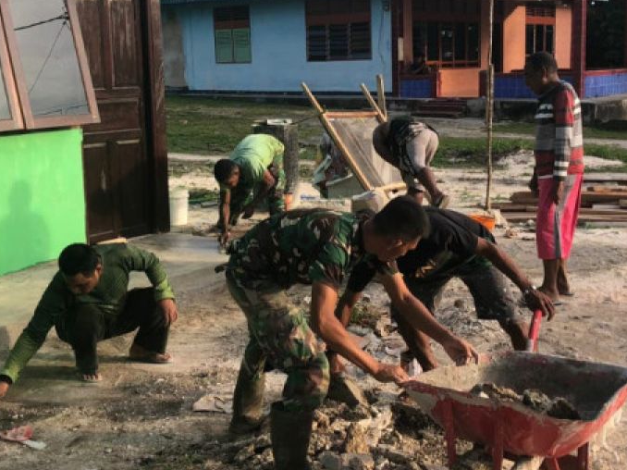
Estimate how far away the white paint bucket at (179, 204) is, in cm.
939.1
